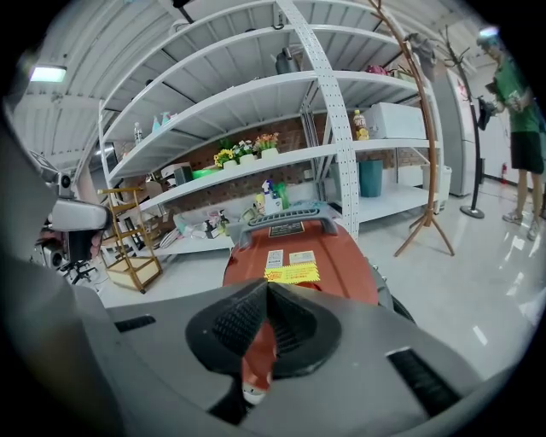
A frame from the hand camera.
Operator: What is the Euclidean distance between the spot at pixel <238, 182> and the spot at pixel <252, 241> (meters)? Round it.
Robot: 1.26 meters.
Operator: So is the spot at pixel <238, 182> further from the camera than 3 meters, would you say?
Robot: No.
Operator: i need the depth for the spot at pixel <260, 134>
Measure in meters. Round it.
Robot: 1.14 meters.
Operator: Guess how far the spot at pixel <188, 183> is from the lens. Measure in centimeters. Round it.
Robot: 70 centimeters.
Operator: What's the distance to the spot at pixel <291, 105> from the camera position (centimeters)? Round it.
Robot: 81 centimeters.
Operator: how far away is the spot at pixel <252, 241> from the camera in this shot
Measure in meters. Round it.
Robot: 0.21 meters.
